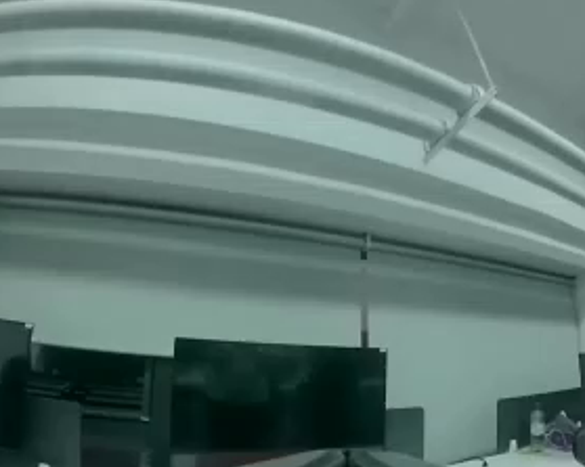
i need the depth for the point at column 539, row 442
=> About 38.3 in.
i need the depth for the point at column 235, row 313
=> About 51.2 in.
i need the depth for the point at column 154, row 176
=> About 48.5 in.
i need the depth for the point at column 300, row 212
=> About 55.3 in.
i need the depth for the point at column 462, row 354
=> About 57.4 in.
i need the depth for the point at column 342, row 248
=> About 60.7 in.
